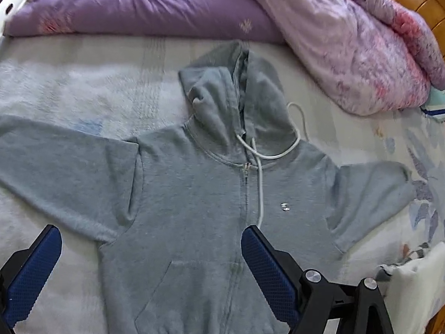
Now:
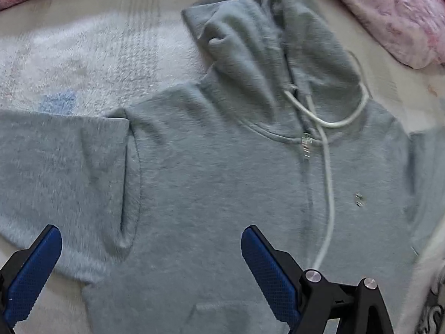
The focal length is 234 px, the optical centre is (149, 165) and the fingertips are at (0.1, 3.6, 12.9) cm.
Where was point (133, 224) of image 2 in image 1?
[136, 207]
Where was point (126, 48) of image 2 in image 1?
[139, 94]
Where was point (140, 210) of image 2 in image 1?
[141, 199]
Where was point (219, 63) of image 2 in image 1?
[197, 114]
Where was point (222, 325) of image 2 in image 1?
[187, 277]
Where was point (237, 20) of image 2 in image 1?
[213, 85]
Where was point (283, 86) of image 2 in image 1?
[236, 132]
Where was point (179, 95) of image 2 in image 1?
[170, 132]
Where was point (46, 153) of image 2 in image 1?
[80, 158]
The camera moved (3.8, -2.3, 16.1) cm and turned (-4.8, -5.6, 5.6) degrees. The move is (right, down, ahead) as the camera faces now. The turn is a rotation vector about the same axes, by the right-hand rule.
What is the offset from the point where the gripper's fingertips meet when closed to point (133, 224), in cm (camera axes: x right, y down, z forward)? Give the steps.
In image 1: (136, 207)
Lens distortion: small
Corrected for the turn = (136, 207) rotated by (4.8, 5.6, -5.6) degrees = (162, 187)
Disparity in y = 187 - 224 = -37 px
Pixels from centre = 187 - 165 = 22 px
Depth = (focal length × move down - pixels from centre × move ahead) / disparity = (234 × (-2.3) - 22 × 16.1) / (-37) = (-538.2 - 354.2) / (-37) = -892.4 / (-37) = 24.1 cm
Right of the camera = (x - centre x) × depth / focal length = (133 - 149) × 24.1 / 234 = -1.6 cm
Down from the camera = (y - centre y) × depth / focal length = (224 - 165) × 24.1 / 234 = 6.1 cm
From the fingertips = (right, down, depth) - fingertips = (-1.6, 6.1, 24.1) - (0.1, 3.6, 12.9) = (-1.7, 2.5, 11.2) cm
Between the fingers? no
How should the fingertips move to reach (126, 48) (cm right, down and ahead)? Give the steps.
In image 1: (139, 94)
Lens distortion: large, but it mostly cancels out here
Corrected for the turn = (139, 94) rotated by (4.8, 5.6, -5.6) degrees = (154, 72)
Disparity in x = 154 - 126 = 28 px
Pixels from centre = 154 - 149 = 5 px
Depth = (focal length × move right - pixels from centre × move ahead) / disparity = (234 × 3.8 - 5 × 16.1) / 28 = (889.2 - 80.5) / 28 = 808.7 / 28 = 28.9 cm
Right of the camera ≈ -3.2 cm
Down from the camera ≈ -16.1 cm
From the fingertips = (right, down, depth) - fingertips = (-3.2, -16.1, 28.9) - (0.1, 3.6, 12.9) = (-3.3, -19.7, 16.0) cm
Between the fingers? no
